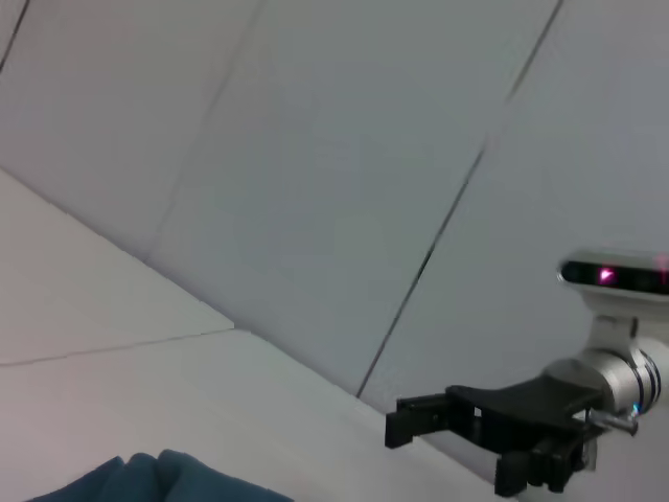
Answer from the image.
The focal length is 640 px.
Between the spot at pixel (17,448) and the spot at pixel (404,31), the one that lies farther from the camera is the spot at pixel (404,31).
In terms of distance to the camera, between the spot at pixel (94,331) and the spot at pixel (490,137) the larger belongs to the spot at pixel (490,137).
From where the picture was taken, the spot at pixel (466,336) is about 79.6 centimetres away.
